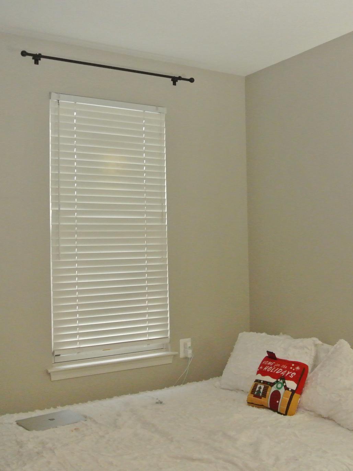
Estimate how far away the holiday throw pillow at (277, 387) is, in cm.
293.8
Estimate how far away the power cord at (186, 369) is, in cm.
348.7
